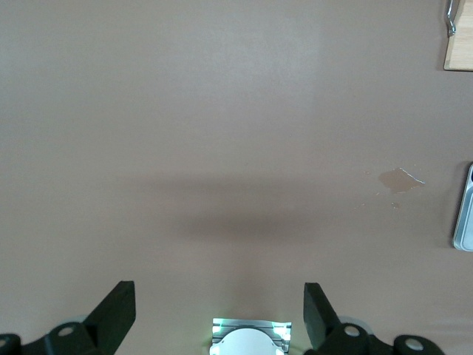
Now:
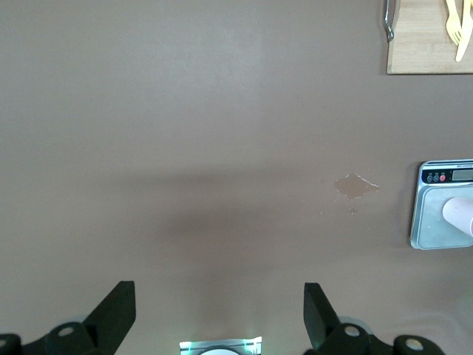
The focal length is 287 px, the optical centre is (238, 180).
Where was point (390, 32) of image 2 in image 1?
[452, 27]
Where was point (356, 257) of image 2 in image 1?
[394, 253]
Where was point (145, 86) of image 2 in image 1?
[207, 68]
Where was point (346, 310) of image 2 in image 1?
[379, 306]
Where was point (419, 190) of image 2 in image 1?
[467, 190]
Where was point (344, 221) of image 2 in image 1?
[385, 215]
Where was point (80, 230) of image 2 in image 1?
[134, 199]
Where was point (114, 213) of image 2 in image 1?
[166, 186]
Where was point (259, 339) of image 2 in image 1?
[289, 323]
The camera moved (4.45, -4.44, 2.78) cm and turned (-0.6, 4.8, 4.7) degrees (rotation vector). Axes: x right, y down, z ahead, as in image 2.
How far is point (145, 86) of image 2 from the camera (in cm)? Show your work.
Match in image 1: (207, 68)
Lens distortion: small
Without the rotation = (207, 68) rotated by (0.6, -4.8, -4.7) degrees = (173, 67)
Disparity in x = 173 - 145 = 28 px
Pixels from centre = 173 - 238 = -65 px
Depth = (focal length × move right - pixels from centre × move ahead) / disparity = (287 × 4.45 - (-65) × 2.78) / 28 = (1277.15 - (-180.7)) / 28 = 1457.85 / 28 = 52.1 cm
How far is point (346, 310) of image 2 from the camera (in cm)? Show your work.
Match in image 1: (379, 306)
Lens distortion: small
Without the rotation = (379, 306) rotated by (0.6, -4.8, -4.7) degrees = (359, 287)
Disparity in y = 287 - 310 = -23 px
Pixels from centre = 287 - 180 = 107 px
Depth = (focal length × move down - pixels from centre × move ahead) / disparity = (287 × (-4.44) - 107 × 2.78) / (-23) = (-1274.28 - 297.46) / (-23) = -1571.74 / (-23) = 68.3 cm
